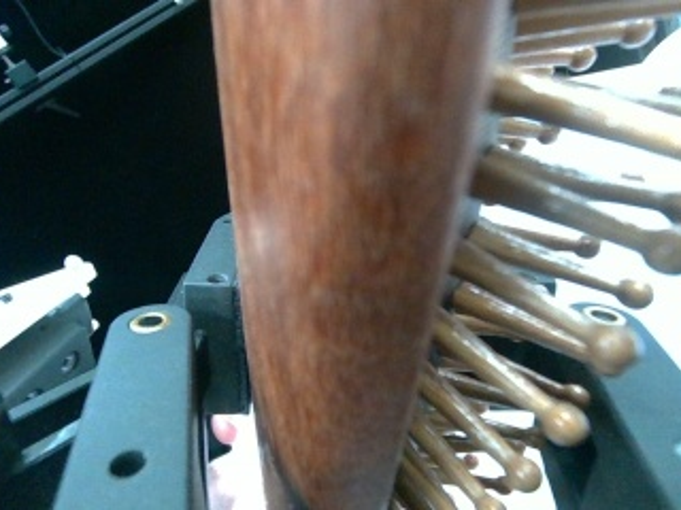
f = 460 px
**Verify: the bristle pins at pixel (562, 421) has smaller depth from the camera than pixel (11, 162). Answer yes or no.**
yes

